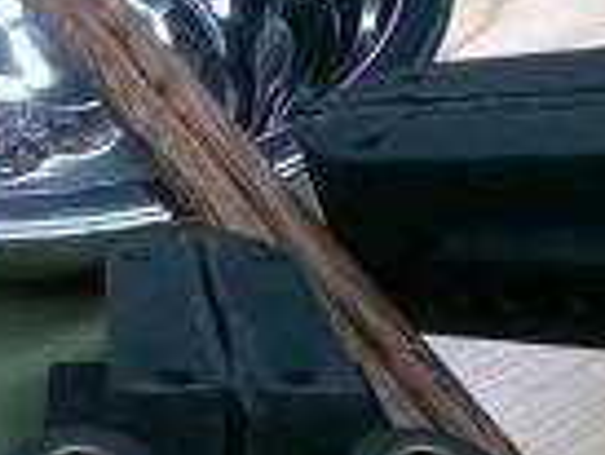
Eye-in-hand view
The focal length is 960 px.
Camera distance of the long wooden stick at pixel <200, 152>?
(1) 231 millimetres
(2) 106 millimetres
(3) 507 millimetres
2
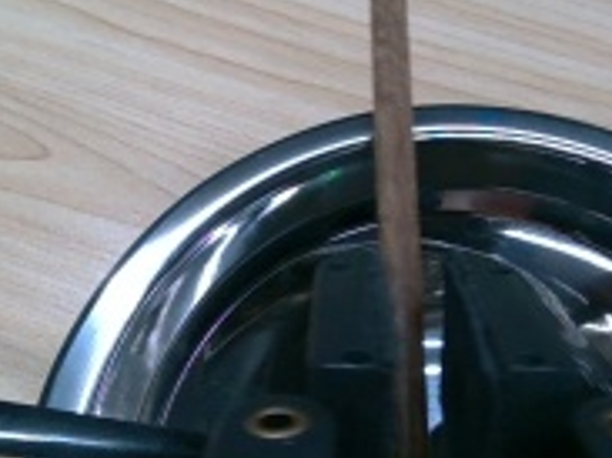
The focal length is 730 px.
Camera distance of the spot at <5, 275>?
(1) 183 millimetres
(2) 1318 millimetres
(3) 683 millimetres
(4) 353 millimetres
1
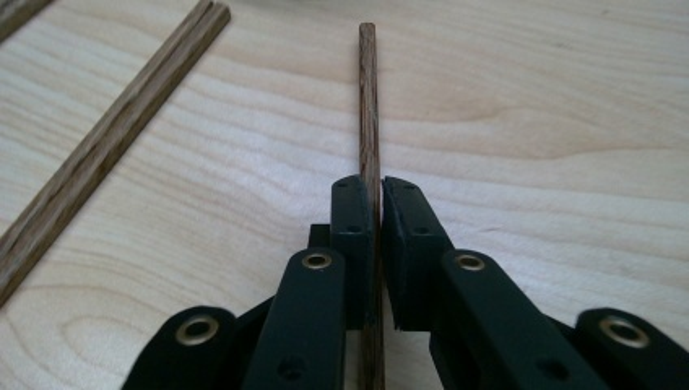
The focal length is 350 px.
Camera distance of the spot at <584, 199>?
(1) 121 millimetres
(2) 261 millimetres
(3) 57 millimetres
1
